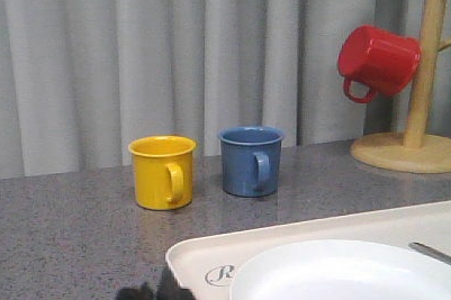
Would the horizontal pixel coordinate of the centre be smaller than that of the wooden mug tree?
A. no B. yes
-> B
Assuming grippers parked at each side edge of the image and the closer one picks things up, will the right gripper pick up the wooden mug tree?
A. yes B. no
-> A
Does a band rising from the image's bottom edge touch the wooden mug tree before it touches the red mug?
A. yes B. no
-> A
